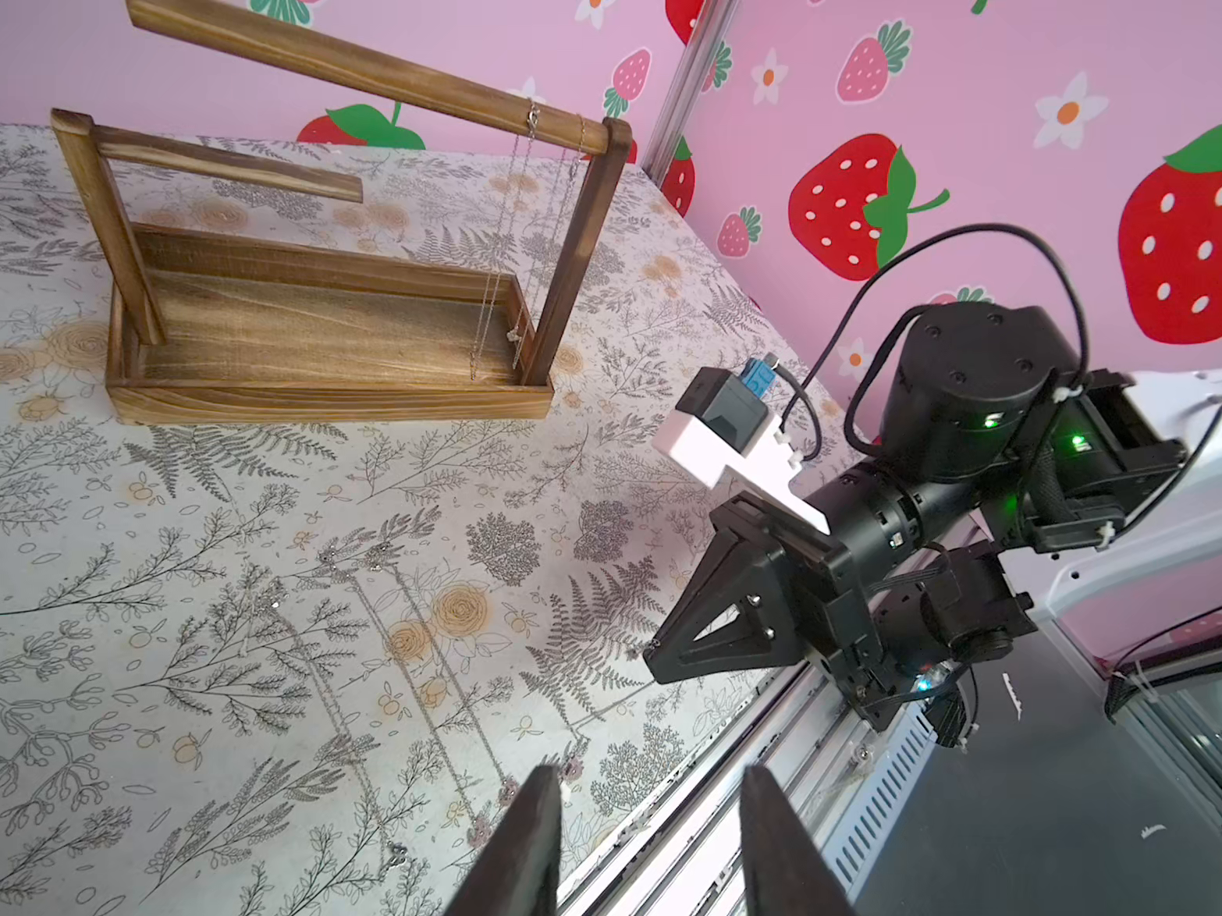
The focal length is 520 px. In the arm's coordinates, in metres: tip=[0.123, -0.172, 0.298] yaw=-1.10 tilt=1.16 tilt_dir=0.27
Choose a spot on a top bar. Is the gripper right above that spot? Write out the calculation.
Top bar: pixel (371, 68)
Spot straight below the gripper: (461, 873)
Gap right in the image ~ -0.139 m
Gap up in the image ~ 0.300 m
Image right, in the arm's axes = (cos(yaw), sin(yaw)) = (cos(-1.10), sin(-1.10)) = (0.454, -0.891)
Image up, in the arm's axes = (-sin(yaw), cos(yaw)) = (0.891, 0.454)
Move = gap right * image right + gap up * image up = -0.139 * (0.454, -0.891) + 0.300 * (0.891, 0.454) = (0.204, 0.260) m
Target = tip + move = (0.123, -0.172) + (0.204, 0.260) = (0.327, 0.088) m
Distance to move = sqrt(0.204**2 + 0.260**2) = 0.330 m
Lined up (within 0.02 m)? 0.330 >= 0.02, so no
